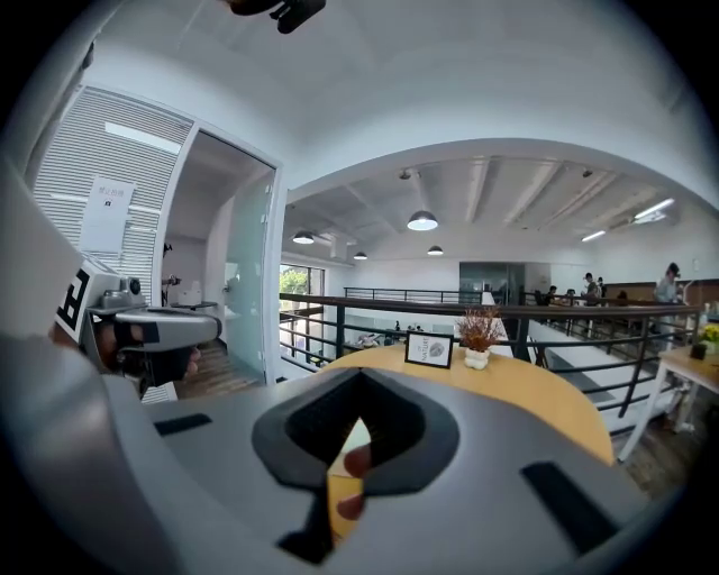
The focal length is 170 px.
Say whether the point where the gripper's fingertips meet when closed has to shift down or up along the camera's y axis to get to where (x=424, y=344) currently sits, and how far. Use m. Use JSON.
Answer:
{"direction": "down", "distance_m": 0.184}

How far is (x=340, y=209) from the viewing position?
178.94 inches

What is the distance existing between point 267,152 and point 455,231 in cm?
538.7

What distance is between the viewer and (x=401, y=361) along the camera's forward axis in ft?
2.272

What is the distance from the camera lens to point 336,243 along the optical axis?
4399mm

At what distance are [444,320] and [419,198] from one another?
4007 mm

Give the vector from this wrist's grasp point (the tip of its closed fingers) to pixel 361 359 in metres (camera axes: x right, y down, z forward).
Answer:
(0.012, 0.281, 0.621)

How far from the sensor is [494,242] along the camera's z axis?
4285mm

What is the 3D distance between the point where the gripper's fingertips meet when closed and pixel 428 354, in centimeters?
63.8

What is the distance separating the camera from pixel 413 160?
103.0cm

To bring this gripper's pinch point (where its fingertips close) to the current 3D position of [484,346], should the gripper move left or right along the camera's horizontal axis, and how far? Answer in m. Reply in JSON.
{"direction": "right", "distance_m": 0.491}

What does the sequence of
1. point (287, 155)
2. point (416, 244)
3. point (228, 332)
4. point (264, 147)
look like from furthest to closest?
point (416, 244) → point (228, 332) → point (287, 155) → point (264, 147)

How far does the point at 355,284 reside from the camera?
21.598 ft

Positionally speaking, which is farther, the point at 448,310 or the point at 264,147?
the point at 264,147

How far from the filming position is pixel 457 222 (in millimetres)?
4831

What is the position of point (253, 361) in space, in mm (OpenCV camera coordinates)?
(-1095, 770, 1484)

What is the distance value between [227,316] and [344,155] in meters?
2.178

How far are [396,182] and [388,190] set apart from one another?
1.114 ft

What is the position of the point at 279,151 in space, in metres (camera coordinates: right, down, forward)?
(-0.827, -1.384, 1.359)

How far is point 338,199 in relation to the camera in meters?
4.010

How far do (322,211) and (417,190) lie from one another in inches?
102.11

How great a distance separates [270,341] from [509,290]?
5.989m

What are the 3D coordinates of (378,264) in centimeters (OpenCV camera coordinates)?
(66.1, -79.9, 616.5)

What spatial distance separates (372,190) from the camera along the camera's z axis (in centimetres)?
362.7

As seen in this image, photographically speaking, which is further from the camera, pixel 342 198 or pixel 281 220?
pixel 342 198

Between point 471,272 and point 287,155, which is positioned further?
point 471,272

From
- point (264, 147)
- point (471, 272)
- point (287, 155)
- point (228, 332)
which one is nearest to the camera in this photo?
point (264, 147)
